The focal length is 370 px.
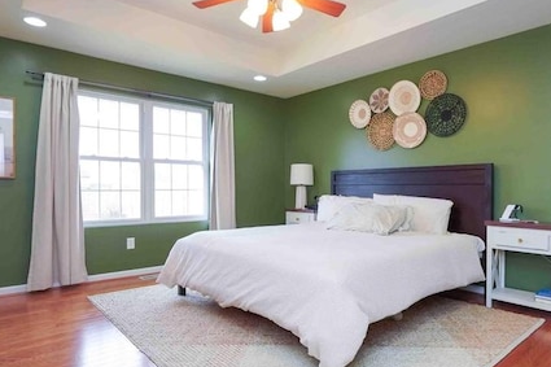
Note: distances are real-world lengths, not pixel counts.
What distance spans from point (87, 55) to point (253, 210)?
2.65 meters

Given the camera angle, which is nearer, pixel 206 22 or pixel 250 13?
pixel 250 13

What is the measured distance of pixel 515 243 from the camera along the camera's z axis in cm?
278

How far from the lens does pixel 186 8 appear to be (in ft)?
11.9

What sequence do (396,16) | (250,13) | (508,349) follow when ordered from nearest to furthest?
1. (508,349)
2. (250,13)
3. (396,16)

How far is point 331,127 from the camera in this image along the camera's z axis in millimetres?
4958

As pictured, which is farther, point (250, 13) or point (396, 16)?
point (396, 16)

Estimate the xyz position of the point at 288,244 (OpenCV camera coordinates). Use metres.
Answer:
(0.10, 0.44, 2.61)

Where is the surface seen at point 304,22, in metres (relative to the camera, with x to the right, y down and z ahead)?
(0.31, -1.58, 3.77)

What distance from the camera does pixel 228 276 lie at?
2.56 meters

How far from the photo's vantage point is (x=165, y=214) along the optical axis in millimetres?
4698

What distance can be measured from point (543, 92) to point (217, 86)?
369 cm

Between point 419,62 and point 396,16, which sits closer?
point 396,16

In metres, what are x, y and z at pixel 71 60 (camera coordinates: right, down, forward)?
(-2.05, -1.24, 4.10)

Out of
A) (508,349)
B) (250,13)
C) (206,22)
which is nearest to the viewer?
(508,349)

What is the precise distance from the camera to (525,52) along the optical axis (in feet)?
10.3

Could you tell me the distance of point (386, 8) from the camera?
3374mm

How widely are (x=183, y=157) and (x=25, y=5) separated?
212 cm

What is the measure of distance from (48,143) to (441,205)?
3.83 m

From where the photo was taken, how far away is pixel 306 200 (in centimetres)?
525

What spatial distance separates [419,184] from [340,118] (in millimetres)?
1508

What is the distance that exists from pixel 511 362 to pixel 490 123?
2.23 meters

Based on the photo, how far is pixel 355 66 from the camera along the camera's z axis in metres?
4.21
